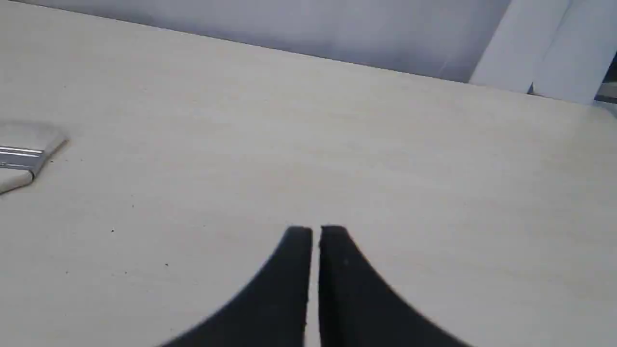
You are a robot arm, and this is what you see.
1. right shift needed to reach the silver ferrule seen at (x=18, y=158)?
No.
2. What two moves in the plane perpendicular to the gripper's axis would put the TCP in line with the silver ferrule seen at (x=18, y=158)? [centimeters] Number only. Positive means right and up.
(-25.3, -6.3)
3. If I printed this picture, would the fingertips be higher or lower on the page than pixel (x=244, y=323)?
Higher.
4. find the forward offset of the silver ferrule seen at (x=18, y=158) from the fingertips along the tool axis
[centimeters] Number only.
24.1
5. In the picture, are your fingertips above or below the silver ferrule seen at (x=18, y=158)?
Below.
